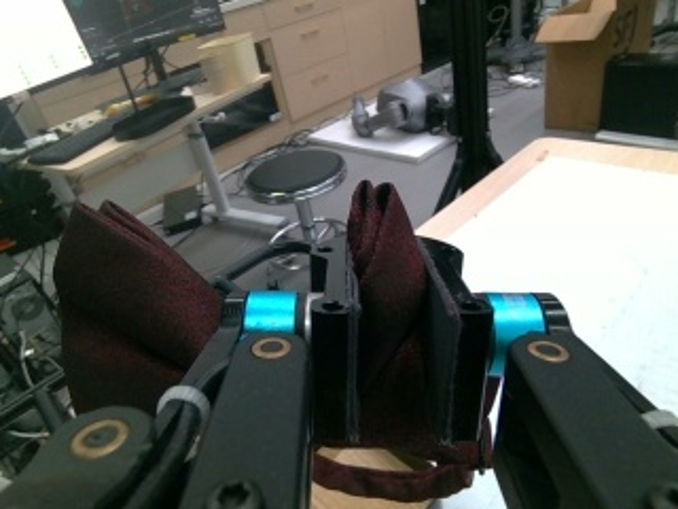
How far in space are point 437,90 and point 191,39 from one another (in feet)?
4.417

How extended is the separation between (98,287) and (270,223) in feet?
6.088

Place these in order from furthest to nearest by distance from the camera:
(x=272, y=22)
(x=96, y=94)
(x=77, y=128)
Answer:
(x=272, y=22)
(x=96, y=94)
(x=77, y=128)

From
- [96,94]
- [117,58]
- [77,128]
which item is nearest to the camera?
[77,128]

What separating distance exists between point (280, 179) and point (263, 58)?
1598 millimetres

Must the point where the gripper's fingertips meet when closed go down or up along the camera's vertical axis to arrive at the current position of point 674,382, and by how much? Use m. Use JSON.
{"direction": "down", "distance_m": 0.089}

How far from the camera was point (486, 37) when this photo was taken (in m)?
1.351

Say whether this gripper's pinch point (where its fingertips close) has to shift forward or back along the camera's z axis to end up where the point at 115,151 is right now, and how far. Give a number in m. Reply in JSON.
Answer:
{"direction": "forward", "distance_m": 1.100}

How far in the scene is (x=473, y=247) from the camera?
1.752 ft

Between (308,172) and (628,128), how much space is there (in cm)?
152.1

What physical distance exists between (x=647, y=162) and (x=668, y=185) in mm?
80

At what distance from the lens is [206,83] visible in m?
1.621

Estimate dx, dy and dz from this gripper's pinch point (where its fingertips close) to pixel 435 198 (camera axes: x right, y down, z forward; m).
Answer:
(0.403, -0.247, 1.857)

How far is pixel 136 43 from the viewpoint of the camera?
1.595 metres

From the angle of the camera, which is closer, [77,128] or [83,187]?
[77,128]

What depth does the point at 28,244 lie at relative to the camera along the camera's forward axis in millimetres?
2341

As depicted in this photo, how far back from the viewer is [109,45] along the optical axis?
1.538 m

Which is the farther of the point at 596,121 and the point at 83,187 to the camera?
the point at 596,121

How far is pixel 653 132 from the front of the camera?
1.931 m

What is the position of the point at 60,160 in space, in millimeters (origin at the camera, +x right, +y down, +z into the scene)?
(-740, -250, 1211)

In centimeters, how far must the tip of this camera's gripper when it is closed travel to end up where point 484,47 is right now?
145.4

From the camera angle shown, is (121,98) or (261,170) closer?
(261,170)

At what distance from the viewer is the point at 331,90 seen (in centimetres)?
305.6

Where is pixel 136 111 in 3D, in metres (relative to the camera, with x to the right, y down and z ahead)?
(-0.621, -0.439, 1.403)

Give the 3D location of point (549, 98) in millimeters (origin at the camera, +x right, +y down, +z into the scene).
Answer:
(1018, -752, 2213)

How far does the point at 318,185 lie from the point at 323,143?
59.43 inches

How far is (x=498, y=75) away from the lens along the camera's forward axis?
3.201 m
